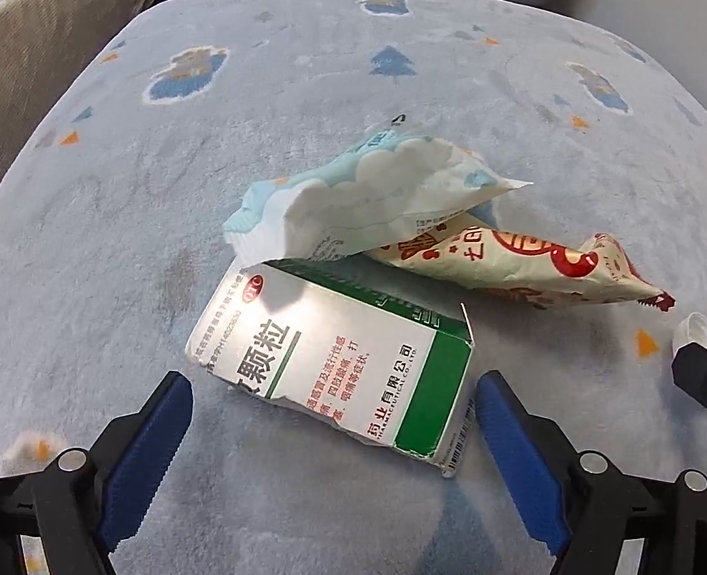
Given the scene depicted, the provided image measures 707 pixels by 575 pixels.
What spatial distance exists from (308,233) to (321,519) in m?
0.087

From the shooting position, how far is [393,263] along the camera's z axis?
147 millimetres

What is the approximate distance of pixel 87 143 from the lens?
0.649 feet

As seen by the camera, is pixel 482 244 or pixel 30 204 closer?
pixel 482 244

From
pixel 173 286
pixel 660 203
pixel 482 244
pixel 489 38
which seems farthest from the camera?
pixel 489 38

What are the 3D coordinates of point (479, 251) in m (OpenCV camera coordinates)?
(0.042, -0.012, 0.128)

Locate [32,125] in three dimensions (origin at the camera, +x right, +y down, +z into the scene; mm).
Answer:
(-646, -327, 573)

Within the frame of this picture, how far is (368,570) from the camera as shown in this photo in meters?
0.100

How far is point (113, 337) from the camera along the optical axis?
135mm

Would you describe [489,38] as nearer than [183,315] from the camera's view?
No

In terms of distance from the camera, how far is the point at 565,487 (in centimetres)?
6.8

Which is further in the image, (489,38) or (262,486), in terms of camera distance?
(489,38)

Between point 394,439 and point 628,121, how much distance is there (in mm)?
317

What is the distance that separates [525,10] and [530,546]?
546 mm

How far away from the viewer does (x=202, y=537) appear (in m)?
0.101

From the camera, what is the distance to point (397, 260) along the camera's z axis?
0.146 m

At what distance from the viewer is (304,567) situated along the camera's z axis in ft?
0.326

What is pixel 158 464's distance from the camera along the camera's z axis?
3.36 inches

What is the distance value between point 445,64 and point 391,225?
0.660 feet

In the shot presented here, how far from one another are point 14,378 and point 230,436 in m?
0.100

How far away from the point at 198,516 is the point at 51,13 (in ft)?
3.246

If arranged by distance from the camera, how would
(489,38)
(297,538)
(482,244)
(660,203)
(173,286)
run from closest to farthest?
(297,538)
(482,244)
(173,286)
(660,203)
(489,38)

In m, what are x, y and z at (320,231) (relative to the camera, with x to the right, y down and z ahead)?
(-0.010, -0.016, 0.118)
